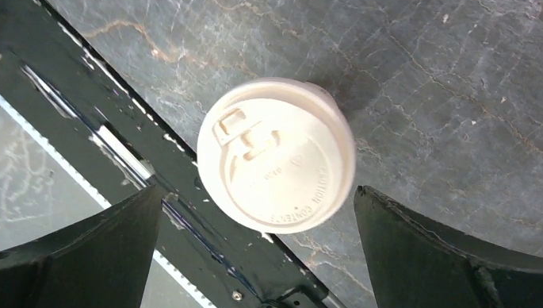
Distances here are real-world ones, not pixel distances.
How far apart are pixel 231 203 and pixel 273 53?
141 mm

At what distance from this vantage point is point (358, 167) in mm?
294

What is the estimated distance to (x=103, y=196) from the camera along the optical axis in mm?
366

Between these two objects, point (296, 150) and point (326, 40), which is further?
point (326, 40)

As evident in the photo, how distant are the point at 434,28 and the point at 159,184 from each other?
27.9cm

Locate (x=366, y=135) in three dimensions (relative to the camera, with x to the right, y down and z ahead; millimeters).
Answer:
(78, -15, 284)

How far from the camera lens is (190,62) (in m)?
0.299

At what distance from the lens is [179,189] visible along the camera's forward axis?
0.343 m

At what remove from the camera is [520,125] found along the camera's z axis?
0.255m

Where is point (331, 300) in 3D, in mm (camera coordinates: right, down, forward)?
(60, 146, 344)

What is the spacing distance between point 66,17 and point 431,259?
35.9 centimetres

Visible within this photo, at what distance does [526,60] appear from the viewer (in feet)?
0.793

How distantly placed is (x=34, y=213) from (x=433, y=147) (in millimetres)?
437

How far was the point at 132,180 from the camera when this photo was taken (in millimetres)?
349

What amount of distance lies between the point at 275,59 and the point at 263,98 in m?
0.122

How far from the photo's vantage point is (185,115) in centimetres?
31.6

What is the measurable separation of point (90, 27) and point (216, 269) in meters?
0.268

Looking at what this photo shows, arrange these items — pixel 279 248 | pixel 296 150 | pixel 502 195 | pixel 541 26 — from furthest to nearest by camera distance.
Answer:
1. pixel 279 248
2. pixel 502 195
3. pixel 541 26
4. pixel 296 150

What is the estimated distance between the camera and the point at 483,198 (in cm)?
27.8

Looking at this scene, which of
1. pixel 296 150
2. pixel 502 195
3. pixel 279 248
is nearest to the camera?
pixel 296 150

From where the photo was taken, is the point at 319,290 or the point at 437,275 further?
the point at 319,290

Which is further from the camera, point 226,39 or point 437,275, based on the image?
point 226,39

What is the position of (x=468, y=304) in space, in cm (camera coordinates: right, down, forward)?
(4.0, 3.0, 7.0)
